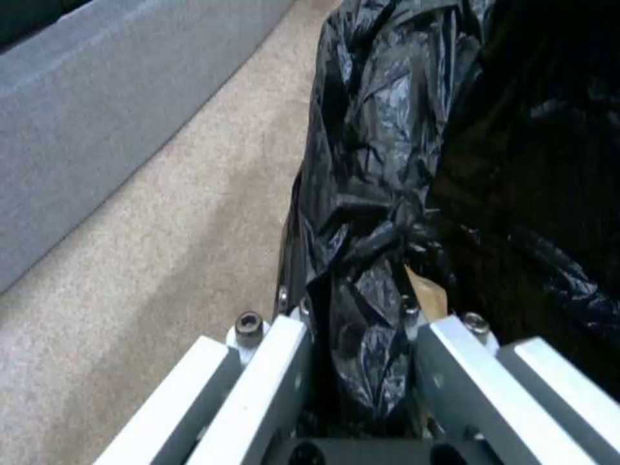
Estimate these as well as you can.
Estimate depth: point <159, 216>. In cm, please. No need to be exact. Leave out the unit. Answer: 47
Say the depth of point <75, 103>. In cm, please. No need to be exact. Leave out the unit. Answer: 37
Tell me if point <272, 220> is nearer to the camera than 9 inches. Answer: No.
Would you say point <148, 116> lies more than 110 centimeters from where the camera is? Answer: No.
